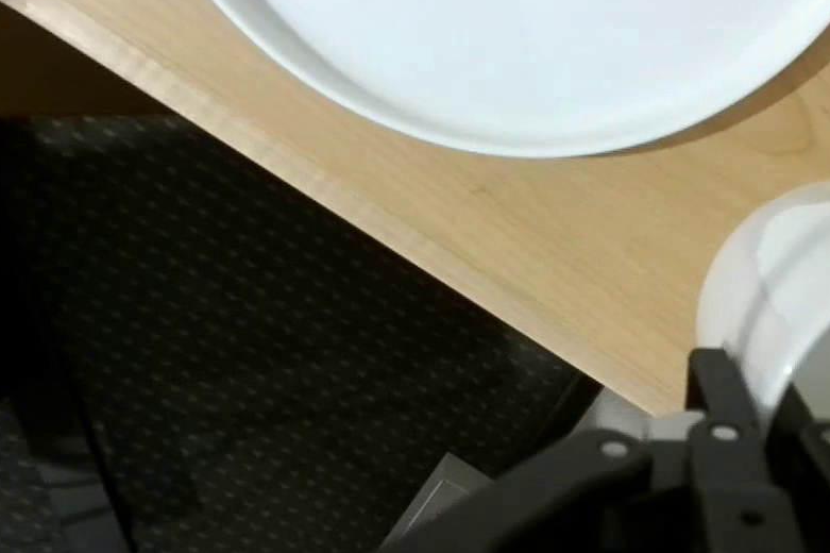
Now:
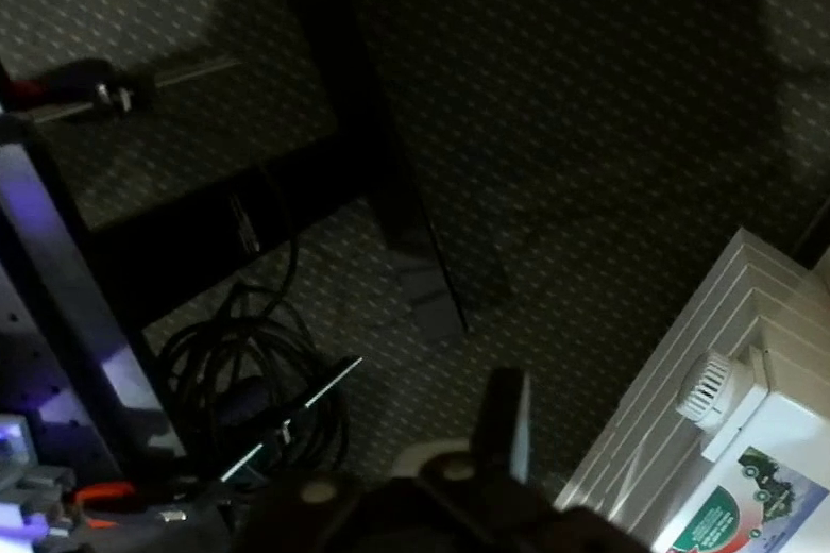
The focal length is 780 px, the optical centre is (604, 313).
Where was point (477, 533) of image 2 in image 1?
on the gripper
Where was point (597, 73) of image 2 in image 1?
[306, 271]
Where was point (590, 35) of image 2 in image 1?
[298, 231]
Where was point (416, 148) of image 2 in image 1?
[83, 339]
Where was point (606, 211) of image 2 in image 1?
[314, 414]
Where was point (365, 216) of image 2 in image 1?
[11, 414]
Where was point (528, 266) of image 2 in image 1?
[221, 473]
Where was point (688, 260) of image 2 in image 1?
[407, 467]
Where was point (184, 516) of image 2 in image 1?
out of view
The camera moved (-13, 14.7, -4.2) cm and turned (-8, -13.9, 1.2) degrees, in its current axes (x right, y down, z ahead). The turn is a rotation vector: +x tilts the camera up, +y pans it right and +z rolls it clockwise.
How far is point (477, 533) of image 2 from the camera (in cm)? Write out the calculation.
Same point in image 1: it moves with the camera, so can't triangulate
Estimated depth ≈ 10.1 cm
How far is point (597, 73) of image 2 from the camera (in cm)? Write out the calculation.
Same point in image 1: (306, 271)
Lens distortion: small
With the camera's turn undone = (306, 271) rotated by (8, 13.9, -1.2) degrees = (503, 170)
Disparity in y = 170 - 73 = 97 px
Pixels from centre = 170 - 313 = -143 px
Depth = (focal length × move down - pixels from centre × move ahead) / disparity = (780 × 14.7 - (-143) × (-4.2)) / 97 = (11466 - 600.6) / 97 = 10865.4 / 97 = 112.0 cm
